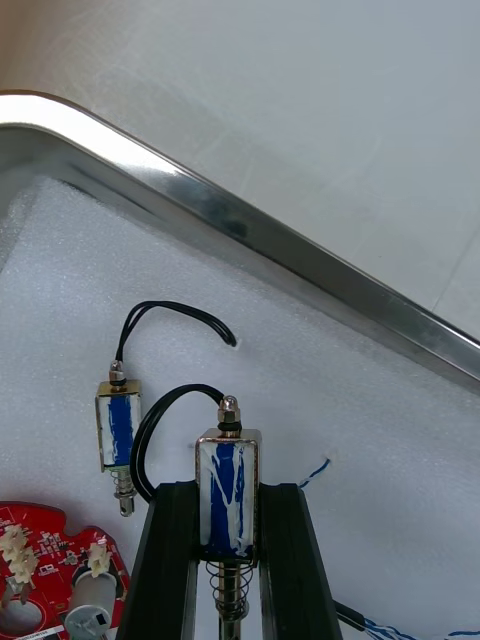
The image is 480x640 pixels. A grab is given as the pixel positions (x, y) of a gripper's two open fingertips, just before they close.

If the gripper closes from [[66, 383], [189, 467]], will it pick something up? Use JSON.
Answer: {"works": true}

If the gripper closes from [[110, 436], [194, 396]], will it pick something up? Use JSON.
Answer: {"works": false, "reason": "too_narrow"}

